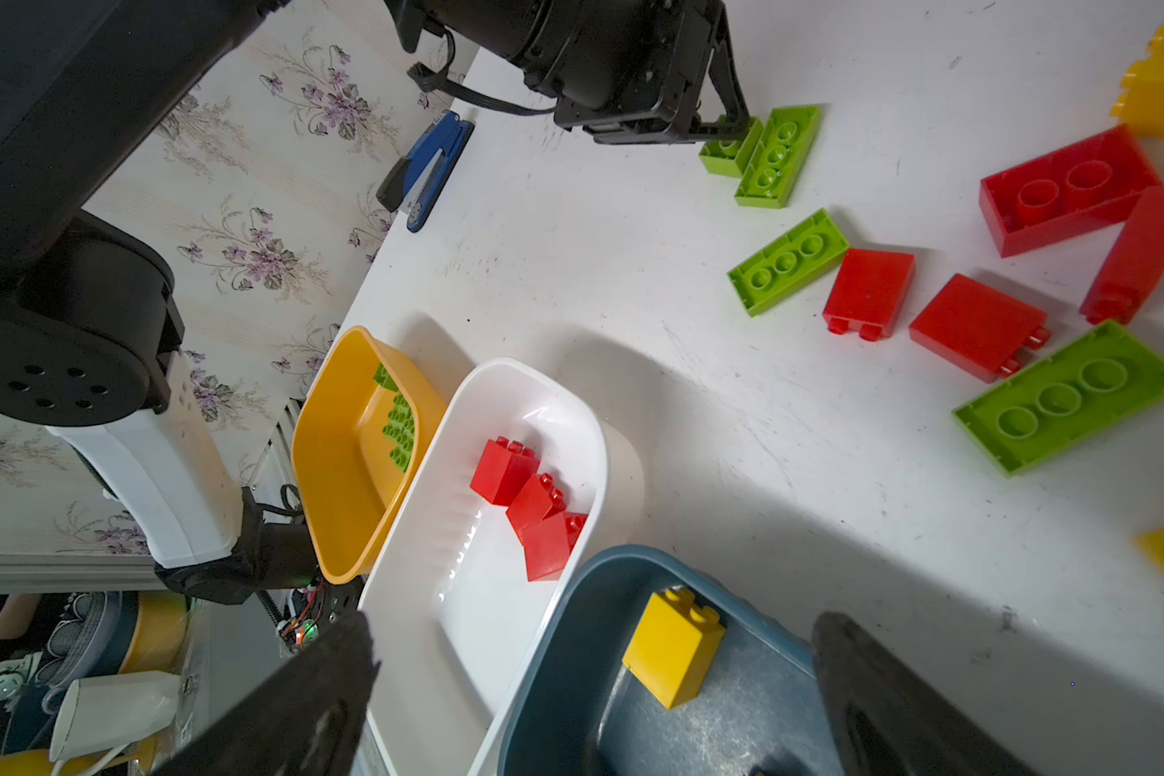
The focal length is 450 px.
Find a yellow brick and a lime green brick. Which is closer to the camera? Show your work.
Yellow brick: pixel (676, 639), depth ≈ 22.5 cm
Lime green brick: pixel (775, 165), depth ≈ 29.5 cm
Depths: 22.5 < 29.5
Closer: yellow brick
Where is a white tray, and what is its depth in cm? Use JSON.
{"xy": [456, 610], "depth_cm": 37.3}
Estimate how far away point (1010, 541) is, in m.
0.19
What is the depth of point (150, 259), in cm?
28.4
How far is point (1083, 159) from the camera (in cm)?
19.6
